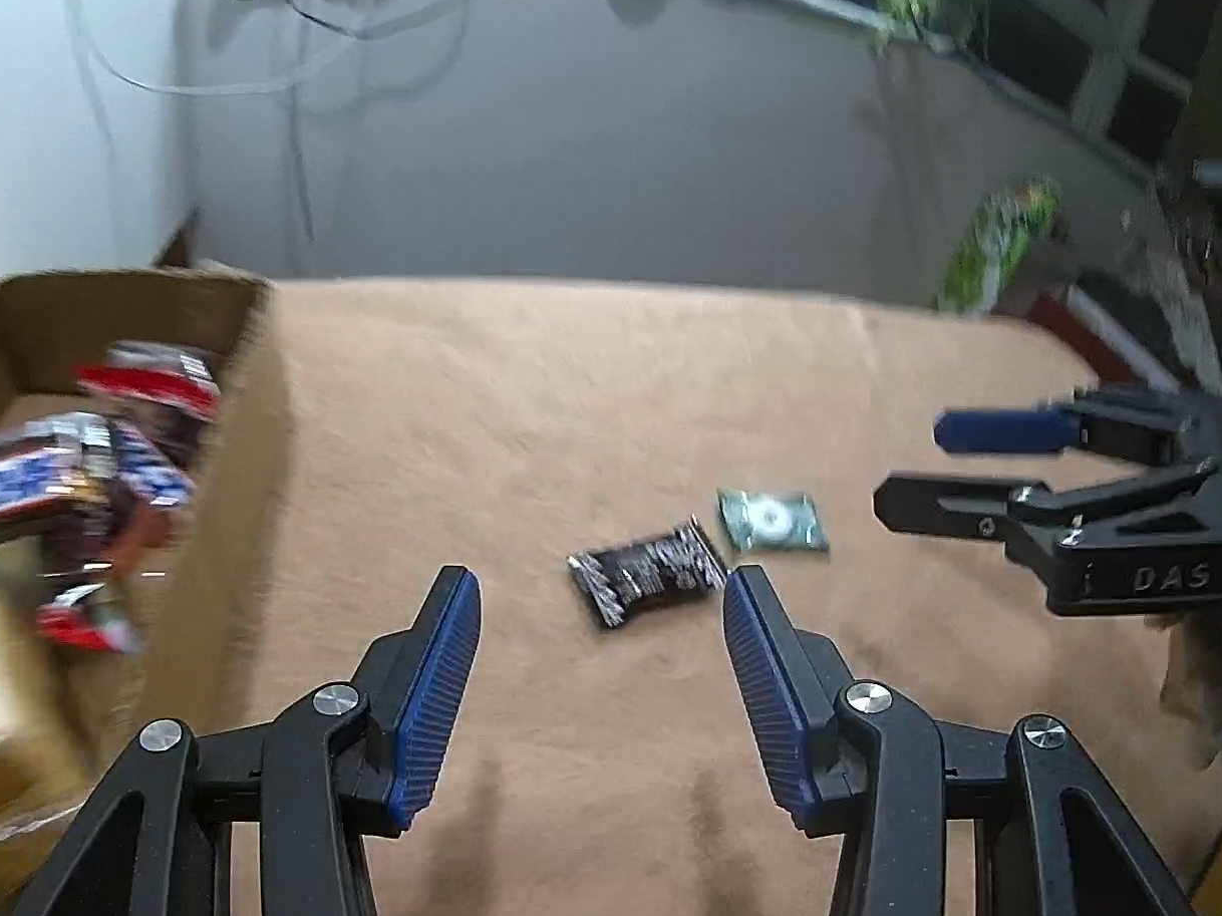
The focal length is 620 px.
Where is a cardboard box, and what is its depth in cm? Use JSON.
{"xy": [212, 458], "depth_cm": 13.5}
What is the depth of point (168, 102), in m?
0.456
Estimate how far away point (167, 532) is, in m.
0.143
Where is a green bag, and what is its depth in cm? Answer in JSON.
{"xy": [999, 243], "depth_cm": 78.4}
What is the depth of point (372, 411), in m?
0.241
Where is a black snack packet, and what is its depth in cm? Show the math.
Position in the image: (646, 574)
Edges: (636, 540), (660, 605)
Apparent size = sqrt((660 - 636)**2 + (605 - 540)**2) = 69 px
True size ~ 2.4 cm
Depth = focal length * true size / apparent size = 620 * 2.4 / 69 = 21.6 cm
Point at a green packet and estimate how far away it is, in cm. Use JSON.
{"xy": [774, 523], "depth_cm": 23.6}
